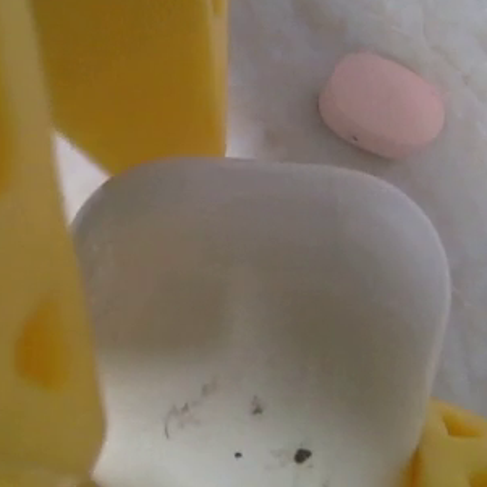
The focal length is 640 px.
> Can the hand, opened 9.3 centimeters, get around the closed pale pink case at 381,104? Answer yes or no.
yes
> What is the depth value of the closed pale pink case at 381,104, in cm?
30.0
